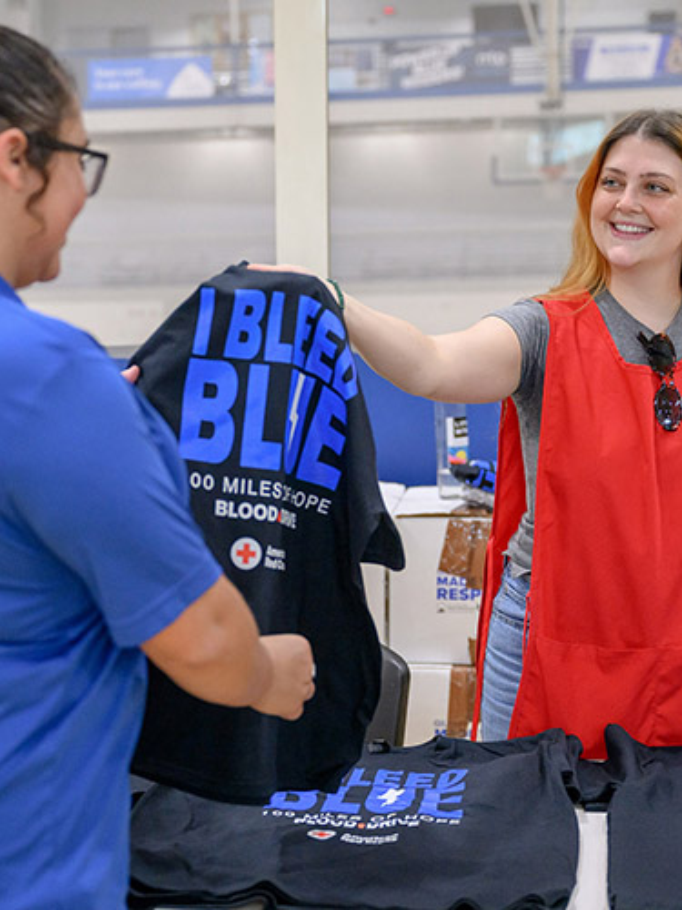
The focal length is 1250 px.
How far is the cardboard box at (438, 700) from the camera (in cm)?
345.9
